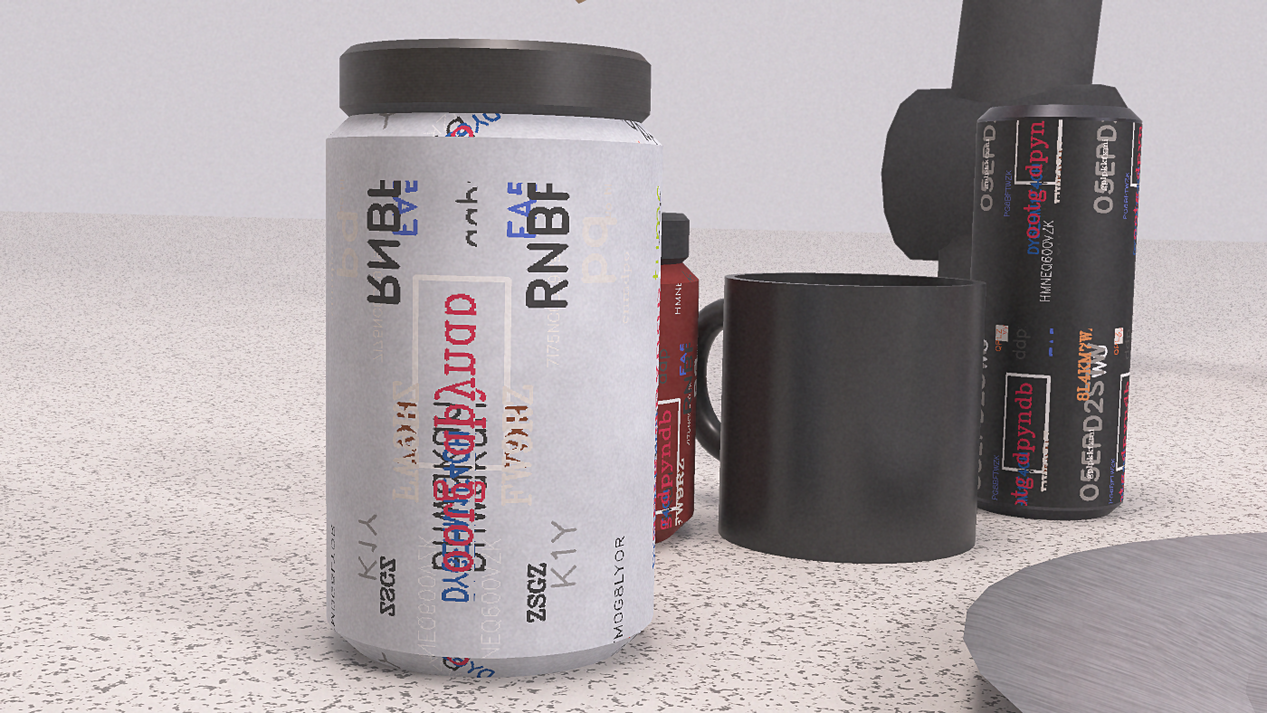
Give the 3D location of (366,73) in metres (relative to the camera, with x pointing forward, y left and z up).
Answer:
(0.332, 0.056, 0.059)

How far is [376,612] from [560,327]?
2.86 inches

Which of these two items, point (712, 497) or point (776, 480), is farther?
point (712, 497)

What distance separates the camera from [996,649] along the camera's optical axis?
31.3 cm

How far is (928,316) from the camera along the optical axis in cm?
44.5

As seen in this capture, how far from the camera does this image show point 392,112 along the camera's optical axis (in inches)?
12.98

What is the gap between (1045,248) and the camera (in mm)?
503

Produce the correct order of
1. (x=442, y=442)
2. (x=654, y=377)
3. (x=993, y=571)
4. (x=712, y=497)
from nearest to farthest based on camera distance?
(x=442, y=442) → (x=654, y=377) → (x=993, y=571) → (x=712, y=497)

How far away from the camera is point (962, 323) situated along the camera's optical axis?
1.486 feet

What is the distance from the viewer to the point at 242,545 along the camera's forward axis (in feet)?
1.499

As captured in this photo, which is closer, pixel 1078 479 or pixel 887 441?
pixel 887 441

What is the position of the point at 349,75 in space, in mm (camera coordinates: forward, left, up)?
(337, 61, 60)

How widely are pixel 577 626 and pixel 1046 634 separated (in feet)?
0.322

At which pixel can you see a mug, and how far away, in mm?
(846,414), 444 mm

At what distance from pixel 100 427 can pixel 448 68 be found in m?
0.411

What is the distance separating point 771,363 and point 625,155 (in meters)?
0.134

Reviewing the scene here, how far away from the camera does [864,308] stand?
1.447 feet

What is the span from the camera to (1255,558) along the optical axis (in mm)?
406
